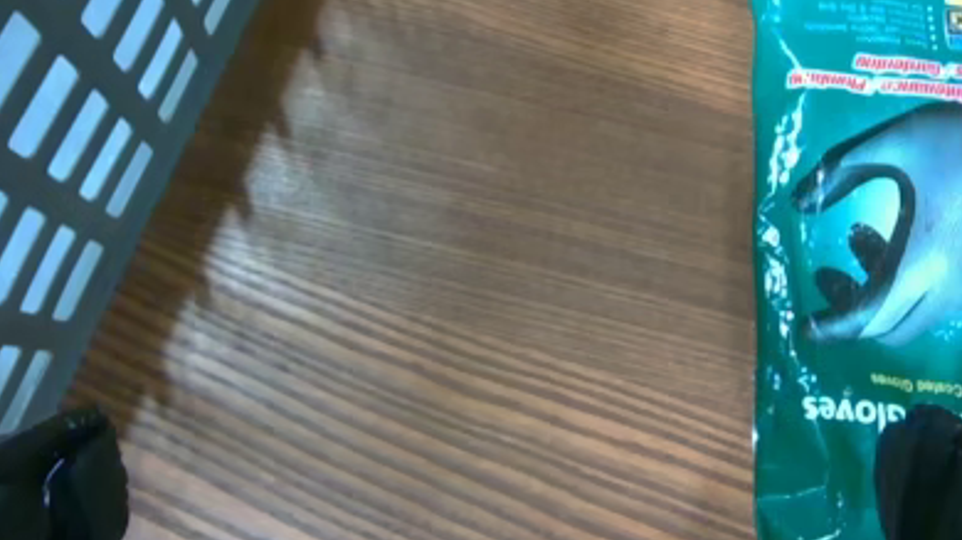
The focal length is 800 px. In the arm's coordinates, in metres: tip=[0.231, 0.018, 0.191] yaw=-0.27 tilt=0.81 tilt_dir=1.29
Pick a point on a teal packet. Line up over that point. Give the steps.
Teal packet: pixel (923, 247)
Spot straight below the gripper: (502, 456)
Offset right in the image ≈ 0.157 m
Offset up in the image ≈ 0.075 m
Image right, in the arm's axes = (cos(yaw), sin(yaw)) = (cos(-0.27), sin(-0.27)) = (0.964, -0.267)
Image up, in the arm's axes = (-sin(yaw), cos(yaw)) = (0.267, 0.964)
Move = offset right × image right + offset up × image up = 0.157 × (0.964, -0.267) + 0.075 × (0.267, 0.964) = (0.171, 0.030) m
Target = tip + move = (0.231, 0.018) + (0.171, 0.030) = (0.402, 0.048) m
Distance to move = √(0.171² + 0.030²) = 0.174 m
Lined up before moving (within 0.02 m)? 0.174 ≥ 0.02, so no
